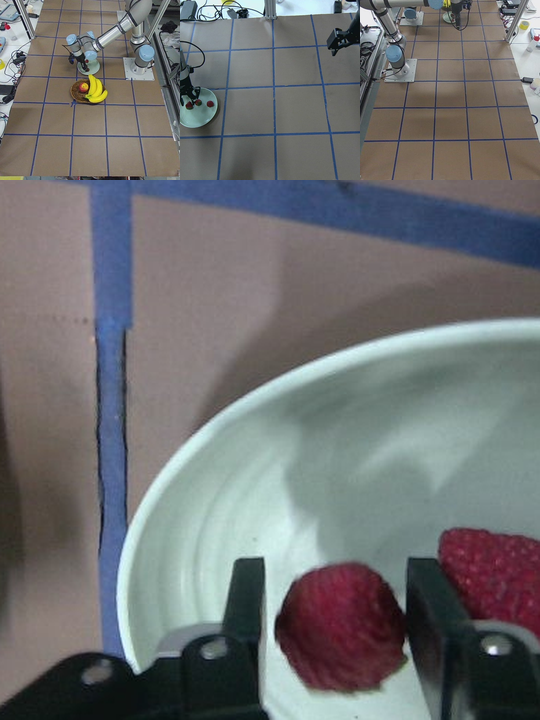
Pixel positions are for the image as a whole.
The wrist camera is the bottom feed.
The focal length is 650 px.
my fingertips and the small red strawberry located at 340,625: how far apart?

Distance is 2.1 centimeters.

